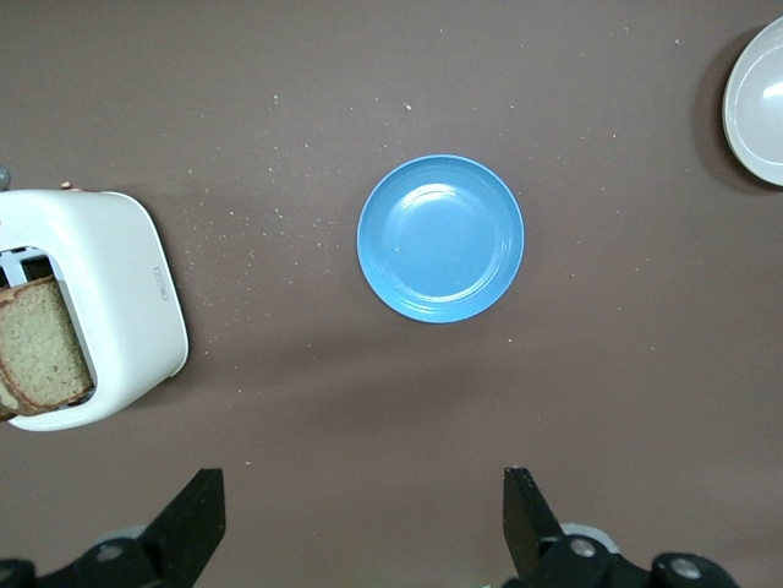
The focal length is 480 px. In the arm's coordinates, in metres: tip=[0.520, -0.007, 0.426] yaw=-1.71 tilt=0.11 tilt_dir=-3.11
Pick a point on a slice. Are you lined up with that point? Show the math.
Slice: at (44, 374)
Spot straight below the gripper: (380, 283)
Offset right in the image: about -0.290 m
Offset up in the image: about -0.045 m
Image right, in the arm's axes = (cos(yaw), sin(yaw)) = (cos(-1.71), sin(-1.71)) = (-0.139, -0.990)
Image up, in the arm's axes = (-sin(yaw), cos(yaw)) = (0.990, -0.139)
Move = offset right * image right + offset up * image up = -0.290 * (-0.139, -0.990) + (-0.045) * (0.990, -0.139) = (-0.004, 0.293) m
Goal = tip + move = (0.520, -0.007) + (-0.004, 0.293) = (0.516, 0.286) m
Length of the move = sqrt((-0.004)^2 + 0.293^2) = 0.293 m
Lined up (within 0.02 m)? 0.293 >= 0.02, so no
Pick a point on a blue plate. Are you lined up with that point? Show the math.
Blue plate: at (442, 229)
Spot straight below the gripper: (380, 283)
Offset right in the image: about 0.076 m
Offset up in the image: about 0.062 m
Image right, in the arm's axes = (cos(yaw), sin(yaw)) = (cos(-1.71), sin(-1.71)) = (-0.139, -0.990)
Image up, in the arm's axes = (-sin(yaw), cos(yaw)) = (0.990, -0.139)
Move = offset right * image right + offset up * image up = 0.076 * (-0.139, -0.990) + 0.062 * (0.990, -0.139) = (0.051, -0.084) m
Goal = tip + move = (0.520, -0.007) + (0.051, -0.084) = (0.571, -0.091) m
Length of the move = sqrt(0.051^2 + (-0.084)^2) = 0.098 m
Lined up (within 0.02 m)? 0.098 >= 0.02, so no
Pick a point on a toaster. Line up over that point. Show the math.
Toaster: at (96, 239)
Spot straight below the gripper: (380, 283)
Offset right in the image: about -0.265 m
Offset up in the image: about 0.067 m
Image right, in the arm's axes = (cos(yaw), sin(yaw)) = (cos(-1.71), sin(-1.71)) = (-0.139, -0.990)
Image up, in the arm's axes = (-sin(yaw), cos(yaw)) = (0.990, -0.139)
Move = offset right * image right + offset up * image up = -0.265 * (-0.139, -0.990) + 0.067 * (0.990, -0.139) = (0.103, 0.253) m
Goal = tip + move = (0.520, -0.007) + (0.103, 0.253) = (0.623, 0.246) m
Length of the move = sqrt(0.103^2 + 0.253^2) = 0.273 m
Lined up to begin with (within 0.02 m)? 0.273 >= 0.02, so no
